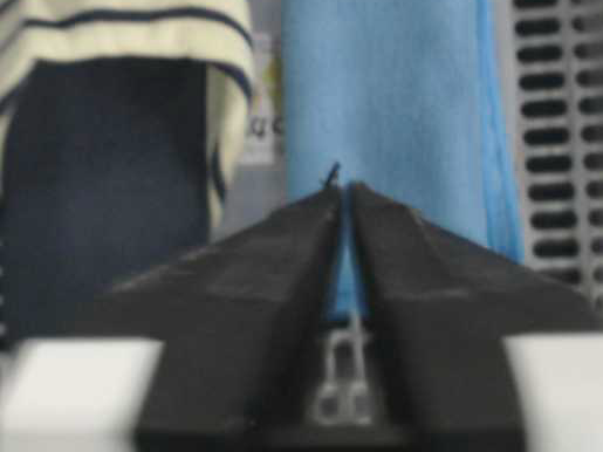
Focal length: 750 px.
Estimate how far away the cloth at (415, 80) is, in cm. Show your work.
Actual size ~ 7.5 cm
Edges: (283, 95), (495, 72)
Apparent size = sqrt((495 - 283)**2 + (95 - 72)**2) = 213 px
Depth = focal length * actual size / apparent size = 750 * 7.5 / 213 = 26.4 cm
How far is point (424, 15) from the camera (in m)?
0.248
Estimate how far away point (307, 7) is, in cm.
25.3
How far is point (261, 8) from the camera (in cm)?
28.5
